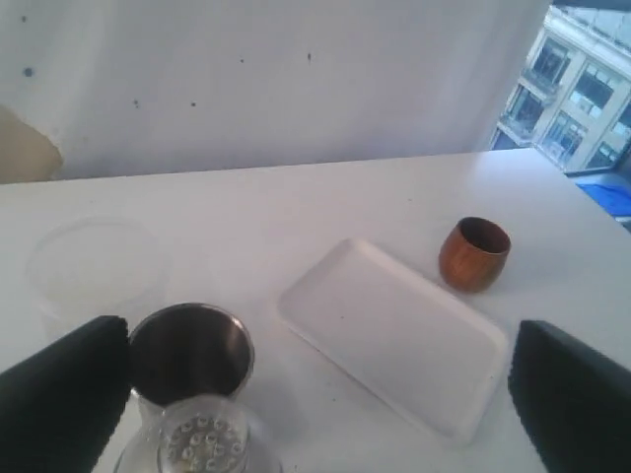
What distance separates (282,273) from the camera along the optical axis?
1.886 feet

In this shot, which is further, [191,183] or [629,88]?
[629,88]

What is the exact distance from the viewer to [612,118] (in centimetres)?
237.5

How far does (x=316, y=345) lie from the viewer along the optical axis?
0.50 m

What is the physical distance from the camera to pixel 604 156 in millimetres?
2446

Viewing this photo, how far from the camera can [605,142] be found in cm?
242.9

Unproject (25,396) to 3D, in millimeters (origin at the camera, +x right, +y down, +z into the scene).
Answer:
(-47, 30, 79)

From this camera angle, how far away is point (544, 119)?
2.62 m

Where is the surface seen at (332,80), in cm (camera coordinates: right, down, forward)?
(2.7, -19.7, 71.3)

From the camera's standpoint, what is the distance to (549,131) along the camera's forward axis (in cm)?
263.6

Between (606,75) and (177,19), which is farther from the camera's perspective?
(606,75)

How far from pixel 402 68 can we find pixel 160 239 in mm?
442

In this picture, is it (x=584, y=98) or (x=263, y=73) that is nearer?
(x=263, y=73)

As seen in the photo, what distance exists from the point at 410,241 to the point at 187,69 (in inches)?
14.57

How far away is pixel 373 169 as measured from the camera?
783 mm

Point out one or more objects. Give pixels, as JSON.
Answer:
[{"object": "clear round plastic measuring cup", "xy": [202, 444]}]

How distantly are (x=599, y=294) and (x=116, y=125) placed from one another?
678mm

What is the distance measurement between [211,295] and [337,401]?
0.17m
